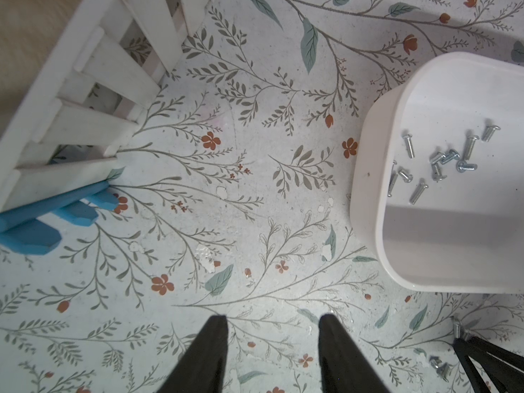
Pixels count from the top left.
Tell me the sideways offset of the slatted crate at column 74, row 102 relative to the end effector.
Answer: Should be 8.9 cm to the left.
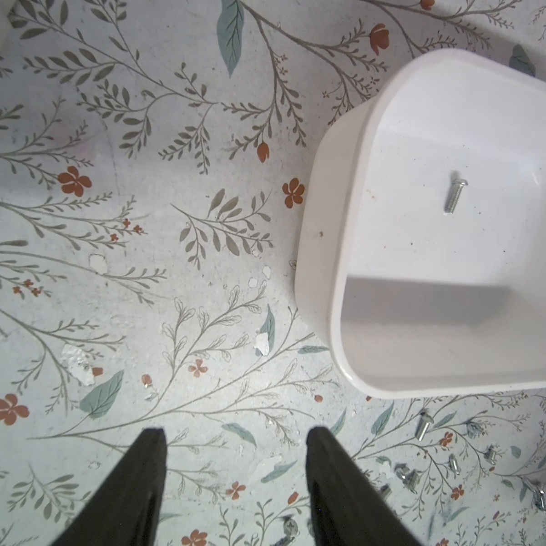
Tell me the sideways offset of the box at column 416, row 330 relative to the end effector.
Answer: Should be 13.7 cm to the right.
